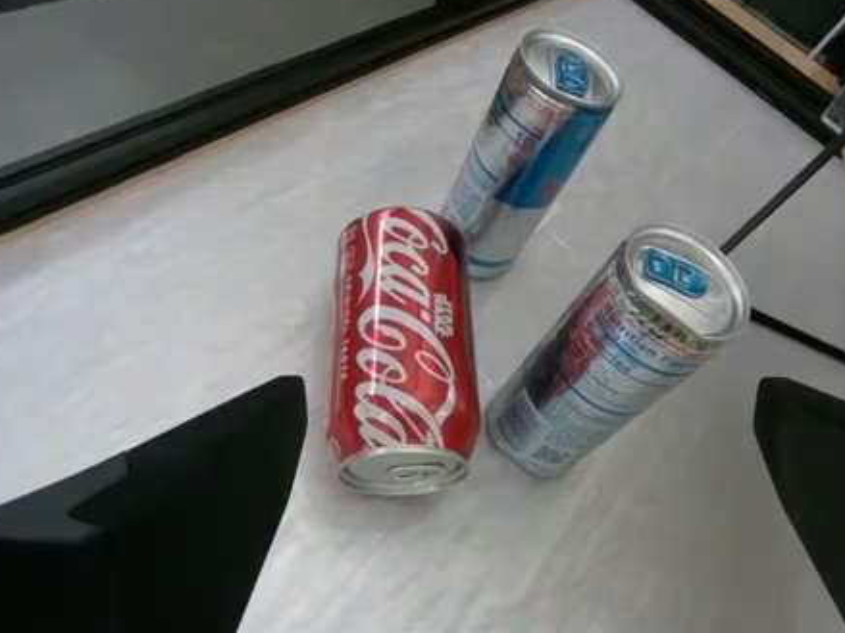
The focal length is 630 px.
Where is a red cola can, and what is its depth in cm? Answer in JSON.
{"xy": [403, 349], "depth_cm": 24.8}
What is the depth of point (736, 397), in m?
0.39
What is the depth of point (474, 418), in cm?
25.3
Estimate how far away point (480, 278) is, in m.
0.37
